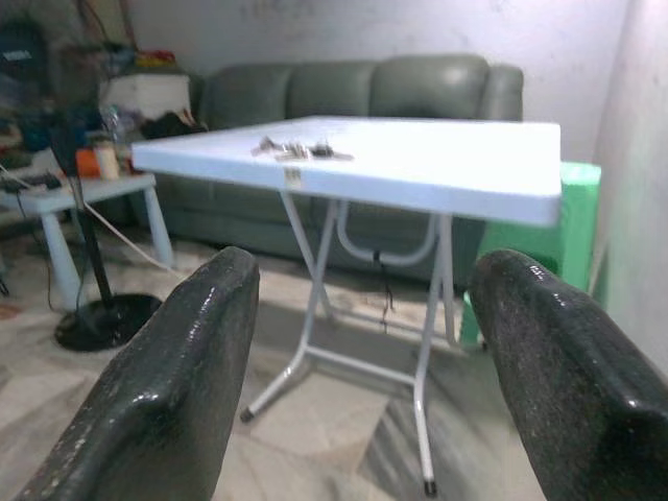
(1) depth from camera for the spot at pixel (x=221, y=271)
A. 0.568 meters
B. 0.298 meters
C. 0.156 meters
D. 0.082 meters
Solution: D.
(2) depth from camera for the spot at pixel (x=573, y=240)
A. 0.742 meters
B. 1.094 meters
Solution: B.
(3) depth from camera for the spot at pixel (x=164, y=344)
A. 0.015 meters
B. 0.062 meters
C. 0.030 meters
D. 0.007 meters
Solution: B.
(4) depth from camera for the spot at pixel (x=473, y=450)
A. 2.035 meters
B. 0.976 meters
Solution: B.
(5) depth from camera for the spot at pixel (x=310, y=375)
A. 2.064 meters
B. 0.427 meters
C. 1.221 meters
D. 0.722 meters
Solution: C.
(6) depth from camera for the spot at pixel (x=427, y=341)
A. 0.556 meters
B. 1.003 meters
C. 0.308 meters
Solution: B.
